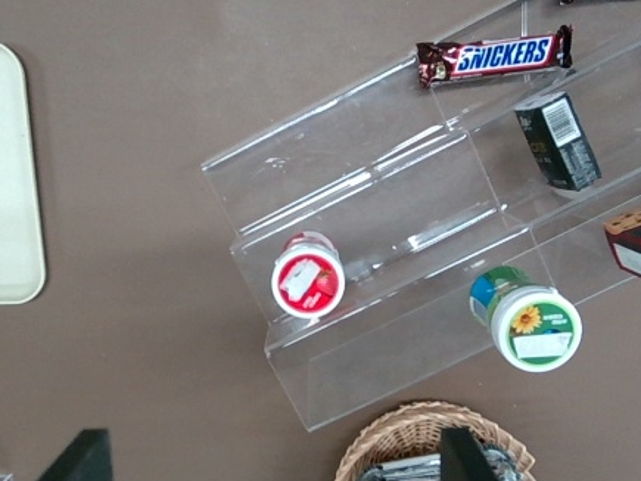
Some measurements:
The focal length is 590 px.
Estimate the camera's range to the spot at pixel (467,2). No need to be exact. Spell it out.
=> Fifty-four centimetres
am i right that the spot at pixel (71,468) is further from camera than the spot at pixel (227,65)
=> No
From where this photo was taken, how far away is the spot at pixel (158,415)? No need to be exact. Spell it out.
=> Sixty-two centimetres
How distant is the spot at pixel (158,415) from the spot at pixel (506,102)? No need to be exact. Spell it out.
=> Forty-seven centimetres
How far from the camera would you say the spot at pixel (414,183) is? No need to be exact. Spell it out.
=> Fifty-seven centimetres
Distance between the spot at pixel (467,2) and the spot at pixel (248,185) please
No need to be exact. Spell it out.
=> Twenty-seven centimetres
